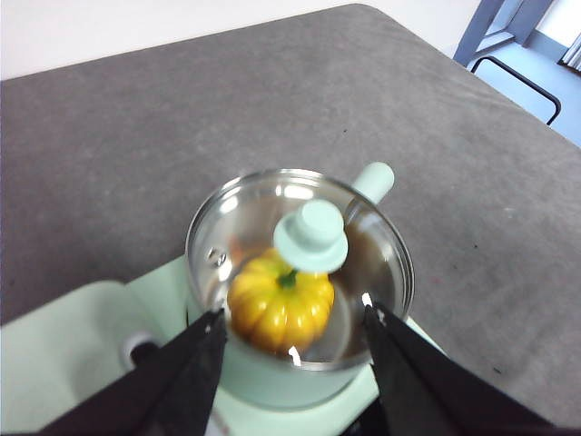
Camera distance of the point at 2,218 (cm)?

around 40.5 cm

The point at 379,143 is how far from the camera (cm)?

around 61.3 cm

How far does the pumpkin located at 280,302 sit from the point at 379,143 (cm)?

around 38.3 cm

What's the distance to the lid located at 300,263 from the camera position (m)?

around 0.256 m

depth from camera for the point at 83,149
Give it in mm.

around 482 mm

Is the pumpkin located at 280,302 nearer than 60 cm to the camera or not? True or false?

true

